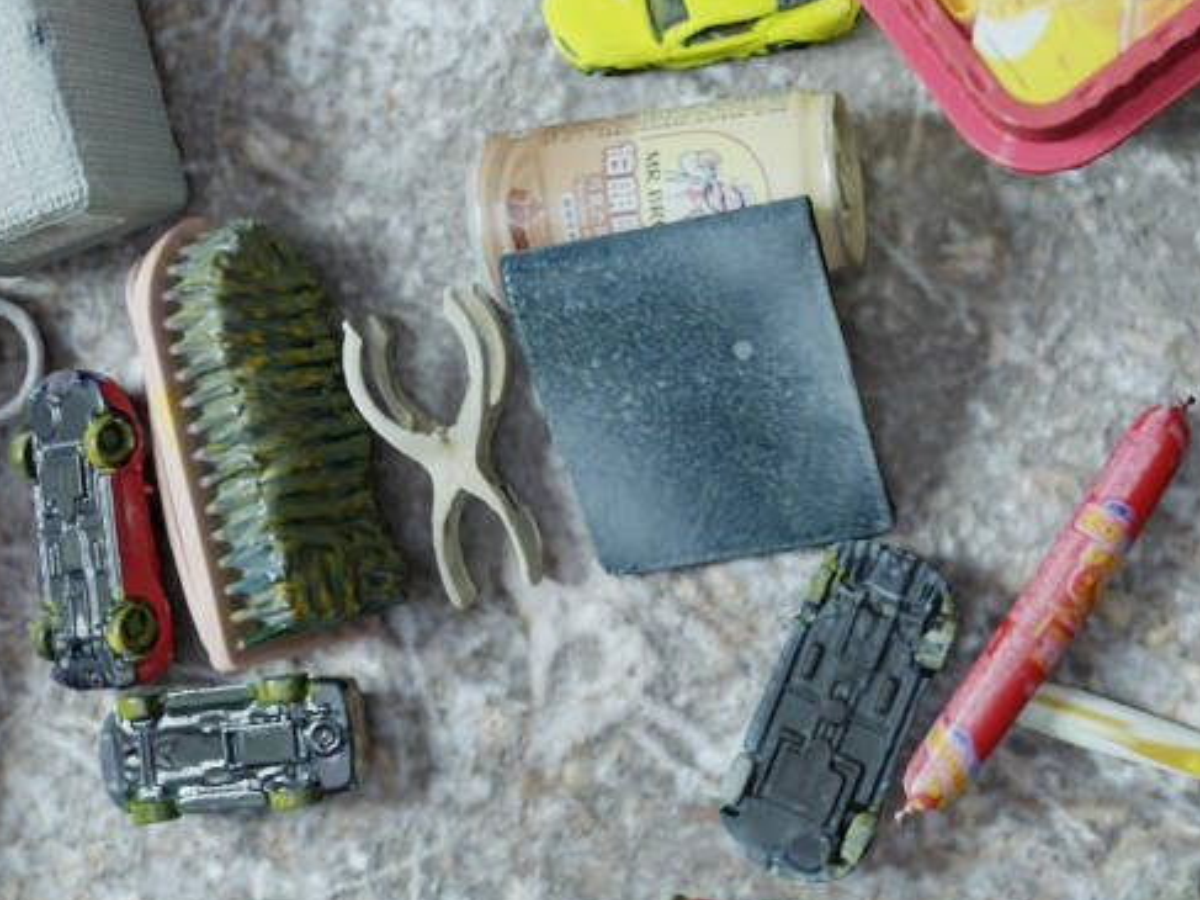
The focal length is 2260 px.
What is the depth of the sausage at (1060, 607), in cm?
67.7
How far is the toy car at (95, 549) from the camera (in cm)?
74.8
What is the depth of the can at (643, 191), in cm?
70.3
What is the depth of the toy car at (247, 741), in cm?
73.2
